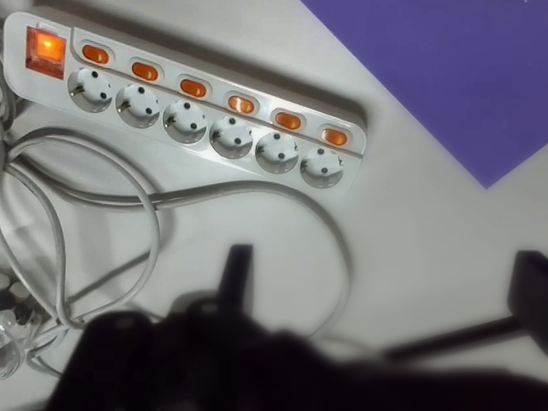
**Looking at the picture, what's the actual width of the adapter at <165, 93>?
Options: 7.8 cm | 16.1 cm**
7.8 cm

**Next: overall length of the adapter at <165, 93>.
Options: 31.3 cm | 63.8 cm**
31.3 cm

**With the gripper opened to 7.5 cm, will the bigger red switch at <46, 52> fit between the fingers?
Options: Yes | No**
Yes

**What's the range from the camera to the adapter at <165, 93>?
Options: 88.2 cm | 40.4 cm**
40.4 cm

